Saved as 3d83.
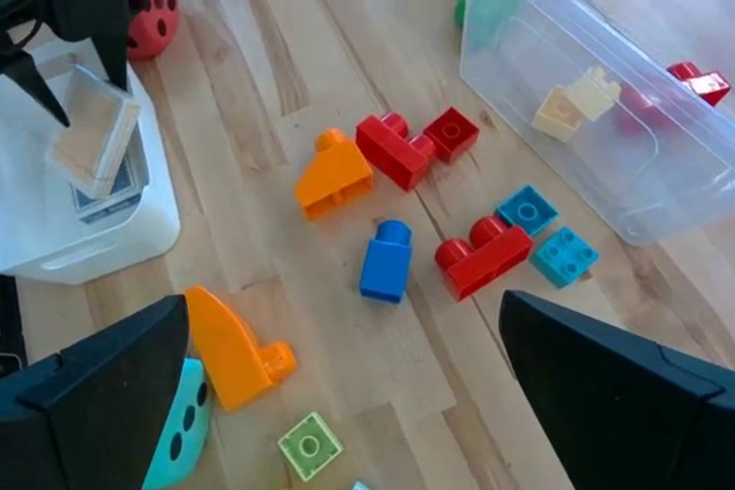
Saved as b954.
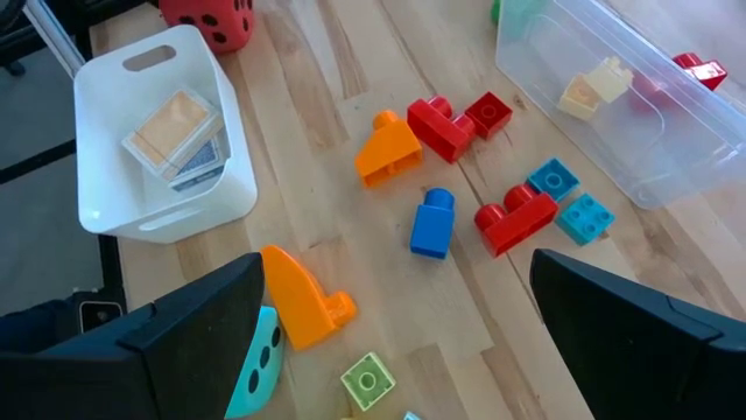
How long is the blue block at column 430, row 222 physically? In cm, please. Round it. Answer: 6 centimetres.
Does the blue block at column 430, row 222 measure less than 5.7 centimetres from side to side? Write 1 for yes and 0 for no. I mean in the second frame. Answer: 1
